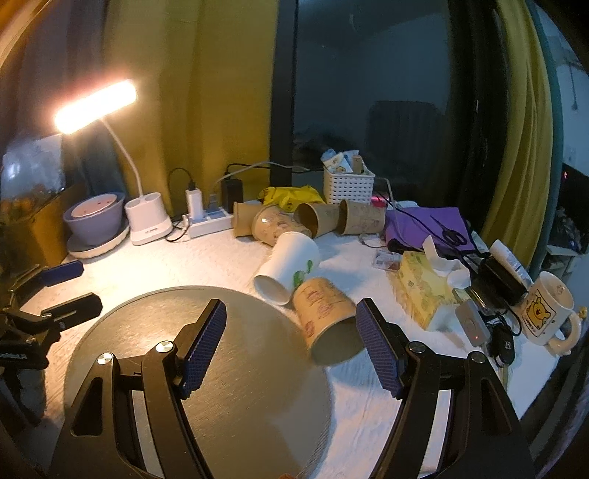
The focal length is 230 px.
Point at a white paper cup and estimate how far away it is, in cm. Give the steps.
Location: (295, 257)
Edge pixels: (267, 301), (307, 236)
Size in the image = √((307 - 267)² + (301 - 236)²) = 76 px
Physical size ≈ 10.3 cm
Depth = focal length · physical size / size in the image = 230 · 10.3 / 76 = 31.2 cm
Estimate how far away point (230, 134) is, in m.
0.421
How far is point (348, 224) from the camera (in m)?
0.415
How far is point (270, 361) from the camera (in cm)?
21.3
